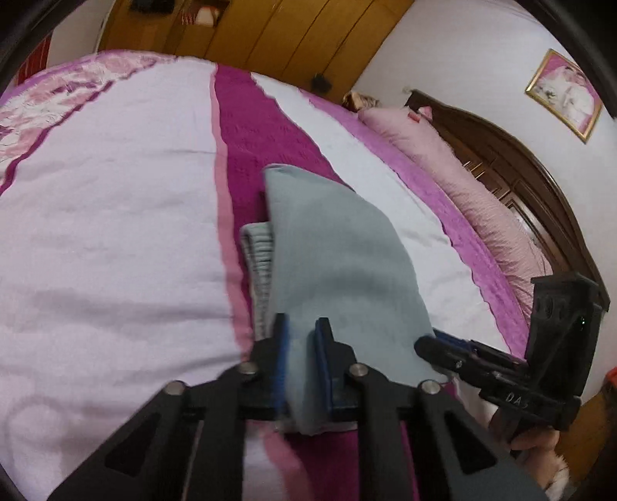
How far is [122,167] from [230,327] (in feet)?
0.533

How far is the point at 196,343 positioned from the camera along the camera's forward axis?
0.341 feet

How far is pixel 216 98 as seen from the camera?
14.03 inches

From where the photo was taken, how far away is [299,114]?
1.763 ft

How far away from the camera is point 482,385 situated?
10.3 cm

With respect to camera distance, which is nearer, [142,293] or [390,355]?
[142,293]

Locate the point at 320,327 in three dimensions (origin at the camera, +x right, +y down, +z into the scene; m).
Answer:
(0.011, 0.031, 0.112)

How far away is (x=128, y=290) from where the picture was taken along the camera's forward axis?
0.331 feet

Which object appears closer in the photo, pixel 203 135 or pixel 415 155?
pixel 203 135

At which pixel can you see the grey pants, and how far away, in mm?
(339, 262), 153 mm

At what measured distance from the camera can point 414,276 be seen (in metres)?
0.194

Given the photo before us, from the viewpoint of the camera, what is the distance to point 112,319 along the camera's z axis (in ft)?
0.286

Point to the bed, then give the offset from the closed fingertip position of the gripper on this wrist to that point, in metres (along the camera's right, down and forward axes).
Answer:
(116, 231), offset (-0.113, -0.054, -0.016)

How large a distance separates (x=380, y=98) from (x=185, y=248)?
2.527 m

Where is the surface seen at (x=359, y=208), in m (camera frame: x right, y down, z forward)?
(0.054, -0.049, 0.201)

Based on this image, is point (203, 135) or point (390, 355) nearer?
point (390, 355)

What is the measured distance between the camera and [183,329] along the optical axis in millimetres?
105

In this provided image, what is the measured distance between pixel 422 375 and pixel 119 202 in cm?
25.2

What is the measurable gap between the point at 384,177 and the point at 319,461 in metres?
0.509
